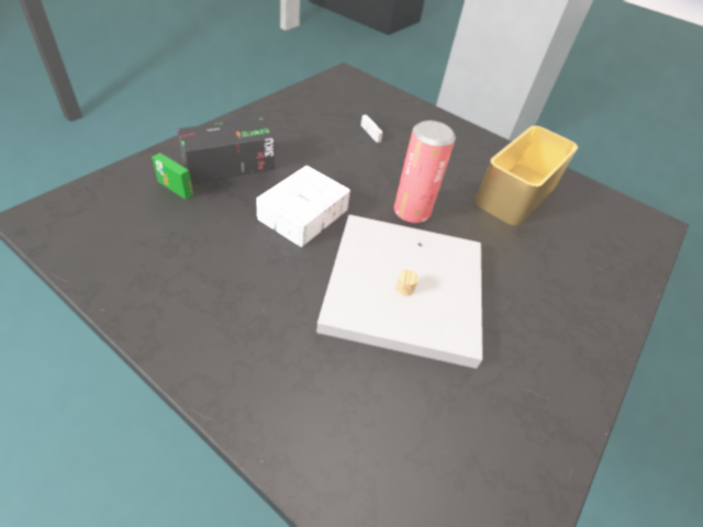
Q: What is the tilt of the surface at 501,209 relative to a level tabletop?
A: 90°.
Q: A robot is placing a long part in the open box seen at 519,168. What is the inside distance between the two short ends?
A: 152 mm.
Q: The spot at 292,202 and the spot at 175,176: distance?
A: 162 mm.
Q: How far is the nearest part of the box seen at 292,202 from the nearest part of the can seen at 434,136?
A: 68 mm.
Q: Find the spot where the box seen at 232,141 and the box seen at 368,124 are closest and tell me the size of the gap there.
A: 187 mm.
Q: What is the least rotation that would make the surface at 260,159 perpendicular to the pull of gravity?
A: 90°.
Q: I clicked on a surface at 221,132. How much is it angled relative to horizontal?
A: 0°.
